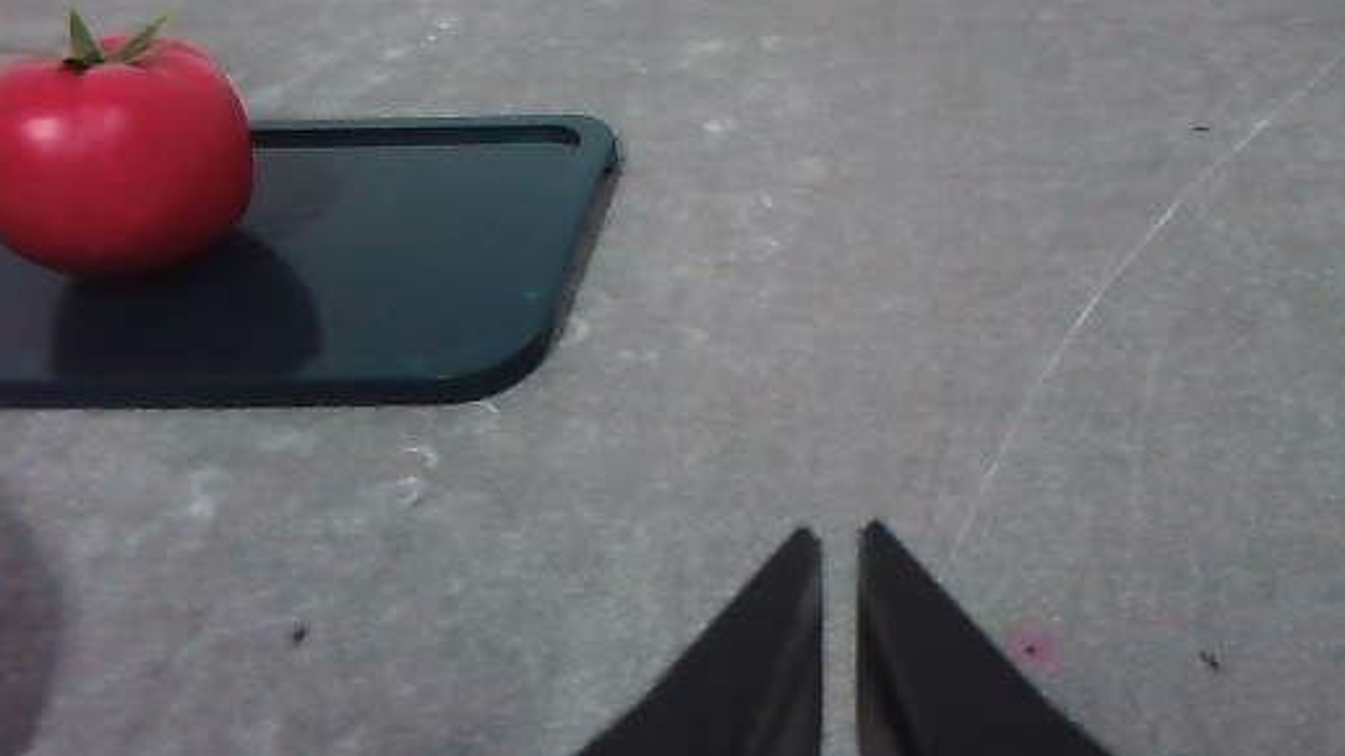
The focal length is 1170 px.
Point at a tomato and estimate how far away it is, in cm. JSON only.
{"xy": [115, 144], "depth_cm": 33.3}
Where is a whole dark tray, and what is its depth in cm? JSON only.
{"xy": [400, 261], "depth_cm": 37.4}
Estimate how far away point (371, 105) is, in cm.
47.9
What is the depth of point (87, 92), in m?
0.34
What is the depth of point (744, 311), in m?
0.35
